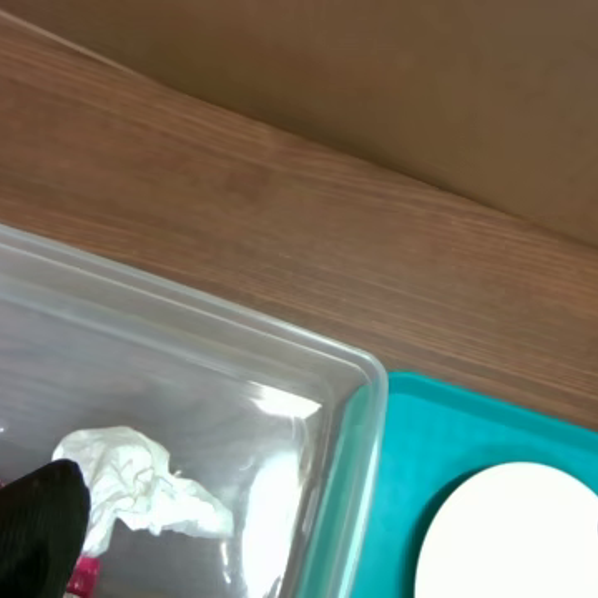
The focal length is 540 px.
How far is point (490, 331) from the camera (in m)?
0.480
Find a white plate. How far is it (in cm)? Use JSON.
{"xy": [514, 534], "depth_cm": 41.2}
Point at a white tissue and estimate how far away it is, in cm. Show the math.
Pixel: (158, 500)
Opposite edges: (135, 431), (149, 531)
Size in the image = √((149 - 135)² + (531 - 431)²) = 101 px
Physical size ≈ 5.9 cm
Distance from the camera = focal length · physical size / size in the image = 540 · 5.9 / 101 = 31.5 cm
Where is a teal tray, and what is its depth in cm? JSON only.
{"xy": [454, 432], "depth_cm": 43.0}
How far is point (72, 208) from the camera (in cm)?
41.8
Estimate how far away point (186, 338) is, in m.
0.381
